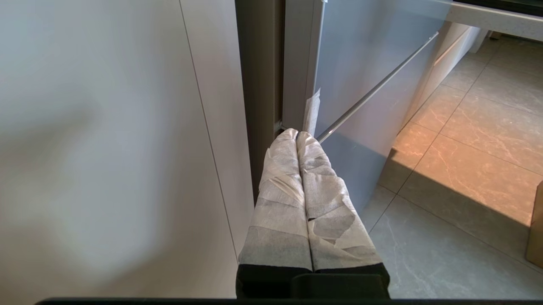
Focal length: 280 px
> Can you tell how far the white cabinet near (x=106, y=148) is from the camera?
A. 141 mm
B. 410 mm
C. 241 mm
C
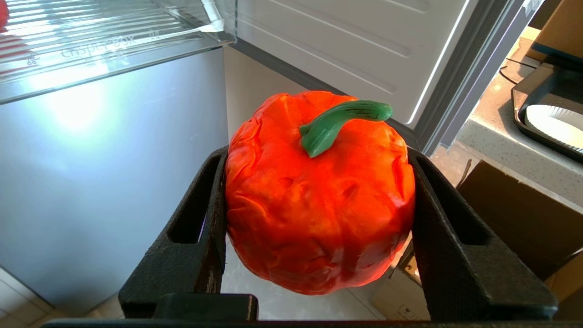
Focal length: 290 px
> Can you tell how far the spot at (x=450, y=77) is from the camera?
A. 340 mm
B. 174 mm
A
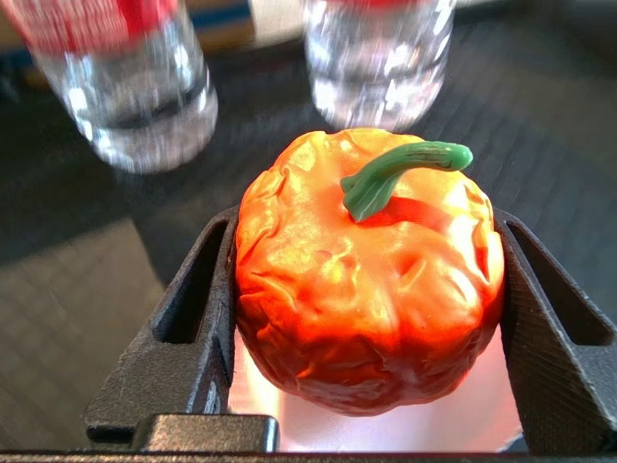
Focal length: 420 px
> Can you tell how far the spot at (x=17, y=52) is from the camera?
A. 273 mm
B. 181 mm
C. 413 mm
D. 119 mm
A
